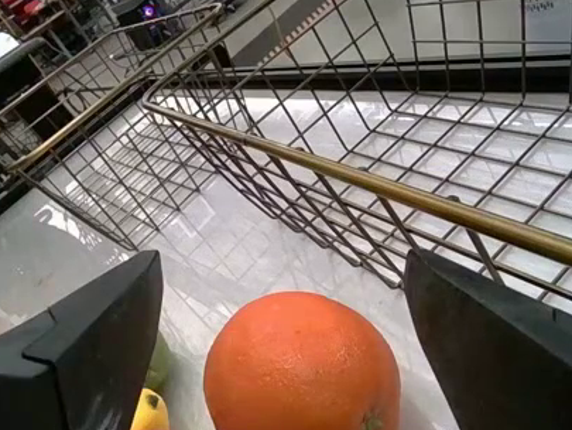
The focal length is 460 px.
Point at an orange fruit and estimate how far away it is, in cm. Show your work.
Position in the image: (300, 368)
Edges: (205, 368), (397, 368)
Size in pixels = 397 - 205 = 192 px
Actual size ≈ 7.4 cm
Depth = focal length × actual size / size in pixels = 460 × 7.4 / 192 = 17.7 cm
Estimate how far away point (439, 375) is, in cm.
9.6
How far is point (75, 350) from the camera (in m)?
0.066
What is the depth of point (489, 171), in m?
0.277
